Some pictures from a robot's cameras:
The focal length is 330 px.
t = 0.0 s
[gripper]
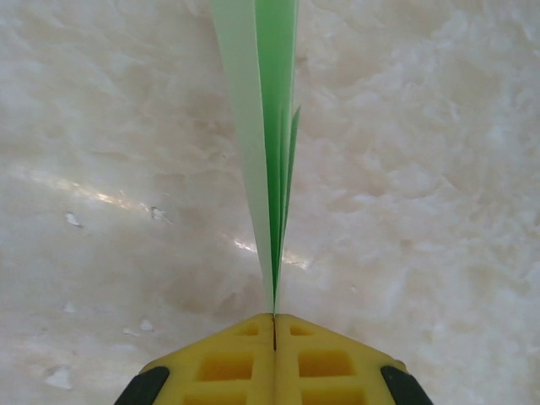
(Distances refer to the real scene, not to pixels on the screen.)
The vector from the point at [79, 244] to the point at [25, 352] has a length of 6.9 centimeters.
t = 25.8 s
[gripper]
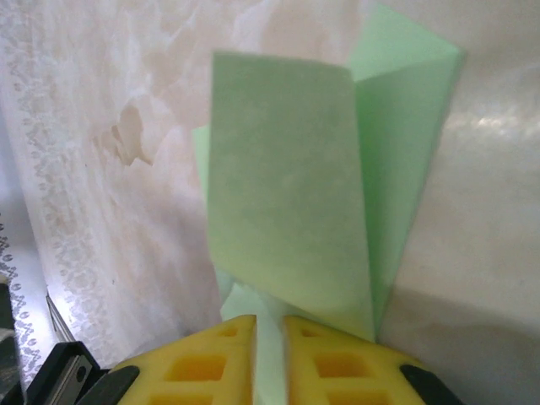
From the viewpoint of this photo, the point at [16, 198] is 58.7 centimeters away.
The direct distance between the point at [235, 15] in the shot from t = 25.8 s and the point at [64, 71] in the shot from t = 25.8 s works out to 18.1 centimeters.
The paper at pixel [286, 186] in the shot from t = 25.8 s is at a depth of 7.4 centimeters.
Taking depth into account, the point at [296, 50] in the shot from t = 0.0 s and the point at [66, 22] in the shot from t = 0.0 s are 15.3 centimeters apart.
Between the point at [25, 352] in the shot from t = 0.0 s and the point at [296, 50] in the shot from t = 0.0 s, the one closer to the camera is the point at [25, 352] in the shot from t = 0.0 s.
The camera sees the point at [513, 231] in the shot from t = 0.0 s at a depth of 30.1 centimeters.
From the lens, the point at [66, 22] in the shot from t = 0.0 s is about 20.8 centimeters away.
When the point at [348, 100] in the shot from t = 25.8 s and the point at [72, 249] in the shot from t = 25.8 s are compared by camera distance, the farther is the point at [72, 249] in the shot from t = 25.8 s.
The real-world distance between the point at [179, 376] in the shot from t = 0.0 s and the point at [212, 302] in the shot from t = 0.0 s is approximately 17.1 centimeters.
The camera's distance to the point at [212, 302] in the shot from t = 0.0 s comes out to 22.7 centimeters.
